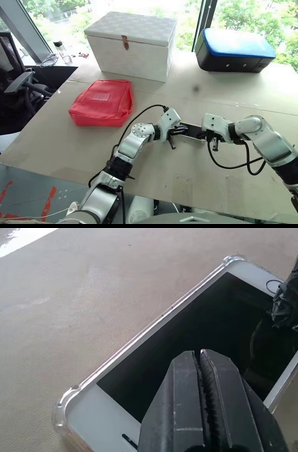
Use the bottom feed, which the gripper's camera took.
What's farther from the viewpoint: the point at column 271, row 386 or the point at column 183, row 279?

The point at column 183, row 279.

The point at column 73, row 386 vs the point at column 178, row 316: is the first one farther from the camera?

No.

If I'm looking through this camera, how far away is the table located at column 56, row 301, in centimetres?

13.4 centimetres.

What's the distance to the point at column 153, row 302 from the camera position, in centimetres?

13.8 centimetres.

Checking: how far is the point at column 101, row 326 from my camera right now, in centimetres?

12.7 centimetres.

